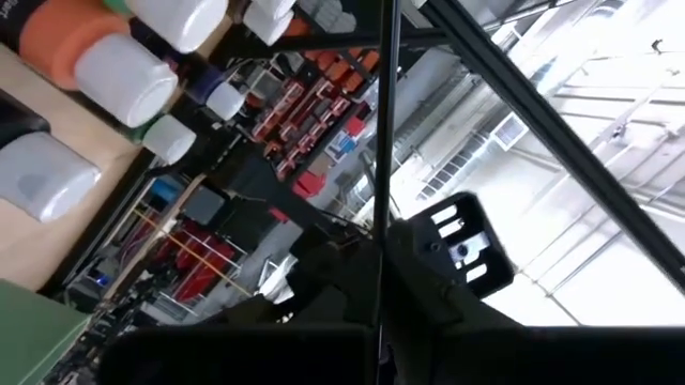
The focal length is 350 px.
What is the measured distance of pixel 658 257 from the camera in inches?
23.30

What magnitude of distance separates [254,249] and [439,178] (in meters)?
1.978

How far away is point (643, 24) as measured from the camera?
2.873 meters

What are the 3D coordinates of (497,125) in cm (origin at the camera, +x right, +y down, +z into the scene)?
(134.8, -59.8, 310.5)

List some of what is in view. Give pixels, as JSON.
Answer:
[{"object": "thin dark brush", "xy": [381, 160]}]

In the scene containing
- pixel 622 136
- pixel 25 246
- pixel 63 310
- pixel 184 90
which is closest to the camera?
pixel 63 310

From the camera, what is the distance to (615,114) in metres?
2.676

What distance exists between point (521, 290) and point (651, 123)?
150.4 cm

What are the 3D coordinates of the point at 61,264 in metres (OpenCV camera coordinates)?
(-0.423, 0.107, 0.514)

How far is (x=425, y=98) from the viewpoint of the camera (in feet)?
12.129

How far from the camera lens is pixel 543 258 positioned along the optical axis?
253.9cm

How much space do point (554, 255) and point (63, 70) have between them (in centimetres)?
290.3

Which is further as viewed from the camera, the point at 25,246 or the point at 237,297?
the point at 237,297

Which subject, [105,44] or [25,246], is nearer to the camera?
[105,44]

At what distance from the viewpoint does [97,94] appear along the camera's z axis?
11.7cm

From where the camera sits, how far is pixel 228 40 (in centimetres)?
43.9

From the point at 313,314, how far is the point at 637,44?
3850 millimetres

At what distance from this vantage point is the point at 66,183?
0.377ft
